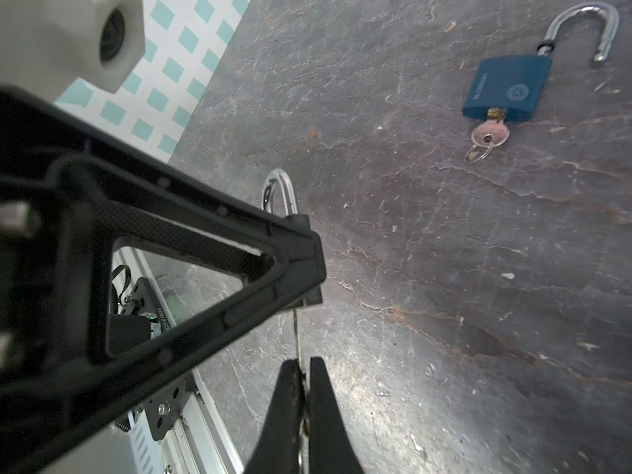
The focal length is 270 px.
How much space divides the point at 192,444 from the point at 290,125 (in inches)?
12.55

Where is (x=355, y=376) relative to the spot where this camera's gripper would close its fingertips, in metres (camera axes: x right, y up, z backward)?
(0.032, -0.042, -0.091)

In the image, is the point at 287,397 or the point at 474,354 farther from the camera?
the point at 474,354

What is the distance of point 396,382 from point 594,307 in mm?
106

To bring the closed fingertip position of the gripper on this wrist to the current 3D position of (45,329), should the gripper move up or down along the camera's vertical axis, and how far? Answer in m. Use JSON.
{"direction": "up", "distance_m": 0.031}

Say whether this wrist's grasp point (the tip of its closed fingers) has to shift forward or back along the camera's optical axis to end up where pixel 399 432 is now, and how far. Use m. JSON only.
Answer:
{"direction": "forward", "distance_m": 0.069}

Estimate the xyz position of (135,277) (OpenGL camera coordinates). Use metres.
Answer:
(-0.284, -0.059, -0.407)

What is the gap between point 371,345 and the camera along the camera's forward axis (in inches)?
7.33

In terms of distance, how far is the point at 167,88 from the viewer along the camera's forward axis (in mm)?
484

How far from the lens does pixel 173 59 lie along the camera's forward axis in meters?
0.47

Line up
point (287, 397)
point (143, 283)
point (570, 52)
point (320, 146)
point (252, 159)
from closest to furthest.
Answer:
point (287, 397) < point (570, 52) < point (320, 146) < point (252, 159) < point (143, 283)

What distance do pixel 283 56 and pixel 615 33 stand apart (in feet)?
1.00

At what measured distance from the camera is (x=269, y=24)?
0.38 metres

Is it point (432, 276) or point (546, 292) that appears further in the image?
point (432, 276)

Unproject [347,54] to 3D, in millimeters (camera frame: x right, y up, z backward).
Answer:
(32, 179, -273)

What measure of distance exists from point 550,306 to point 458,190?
0.08 metres

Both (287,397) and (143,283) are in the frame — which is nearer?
(287,397)

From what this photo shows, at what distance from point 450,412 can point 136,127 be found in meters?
0.59

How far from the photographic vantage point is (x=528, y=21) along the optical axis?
7.16 inches

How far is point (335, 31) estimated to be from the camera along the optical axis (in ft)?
0.96

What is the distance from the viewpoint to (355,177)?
0.23 m

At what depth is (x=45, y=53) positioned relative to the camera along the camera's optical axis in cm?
7.7

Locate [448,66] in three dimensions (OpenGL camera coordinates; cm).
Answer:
(10.3, 12.5, -20.6)

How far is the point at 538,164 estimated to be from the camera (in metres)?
0.16

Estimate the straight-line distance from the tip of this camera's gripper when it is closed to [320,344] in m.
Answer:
0.12

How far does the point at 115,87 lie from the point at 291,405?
0.13 meters

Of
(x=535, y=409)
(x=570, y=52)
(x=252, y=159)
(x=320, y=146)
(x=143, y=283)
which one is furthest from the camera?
(x=143, y=283)
